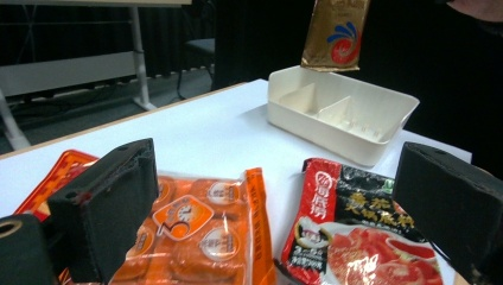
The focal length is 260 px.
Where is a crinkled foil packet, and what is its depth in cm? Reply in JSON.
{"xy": [330, 55], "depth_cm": 42.4}
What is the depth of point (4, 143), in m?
1.363
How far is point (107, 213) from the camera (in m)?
0.063
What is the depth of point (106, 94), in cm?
202.2
